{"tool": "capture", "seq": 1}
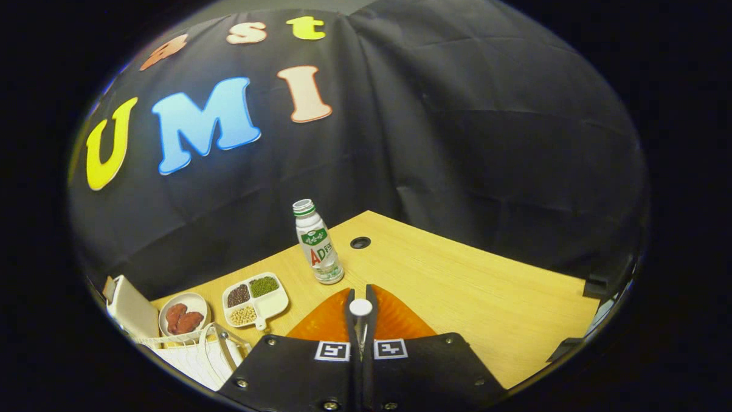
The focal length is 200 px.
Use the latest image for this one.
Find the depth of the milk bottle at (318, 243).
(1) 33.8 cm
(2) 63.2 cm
(1) 33.8 cm
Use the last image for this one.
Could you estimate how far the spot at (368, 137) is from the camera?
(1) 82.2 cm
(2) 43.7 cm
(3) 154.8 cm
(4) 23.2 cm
(1) 82.2 cm
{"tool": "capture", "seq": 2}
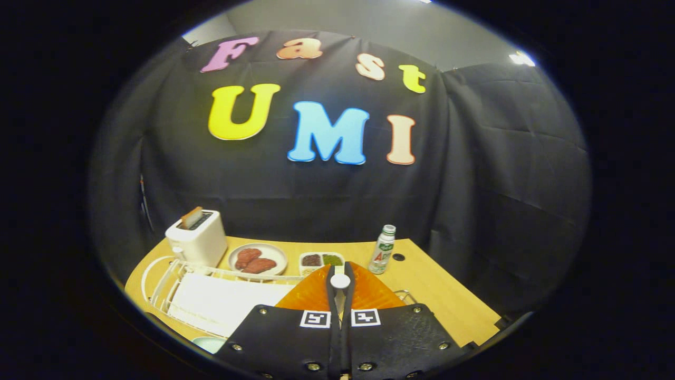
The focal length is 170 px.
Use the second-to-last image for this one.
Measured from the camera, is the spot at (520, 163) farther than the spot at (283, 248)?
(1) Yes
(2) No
(2) No
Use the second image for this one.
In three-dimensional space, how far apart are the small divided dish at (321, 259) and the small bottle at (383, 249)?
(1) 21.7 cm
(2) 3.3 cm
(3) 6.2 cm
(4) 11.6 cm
(1) 21.7 cm
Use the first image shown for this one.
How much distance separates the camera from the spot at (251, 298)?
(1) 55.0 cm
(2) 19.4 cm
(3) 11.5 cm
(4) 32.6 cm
(4) 32.6 cm
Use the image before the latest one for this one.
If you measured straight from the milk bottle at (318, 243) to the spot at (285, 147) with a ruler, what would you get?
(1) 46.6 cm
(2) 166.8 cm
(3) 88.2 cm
(1) 46.6 cm
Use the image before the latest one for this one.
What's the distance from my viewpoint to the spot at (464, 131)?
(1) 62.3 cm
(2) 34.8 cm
(1) 62.3 cm
